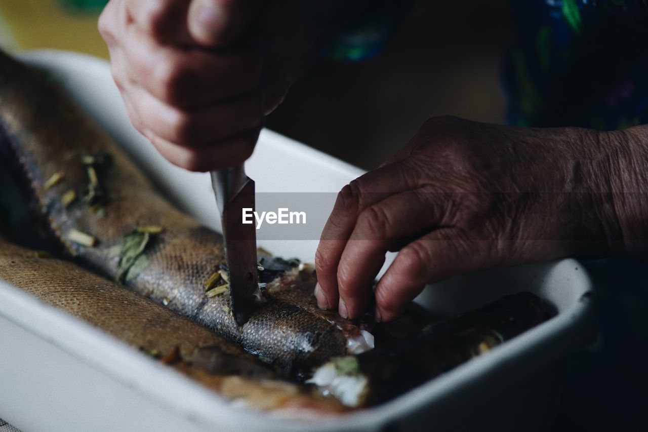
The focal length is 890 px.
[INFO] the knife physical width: 0.017 metres.
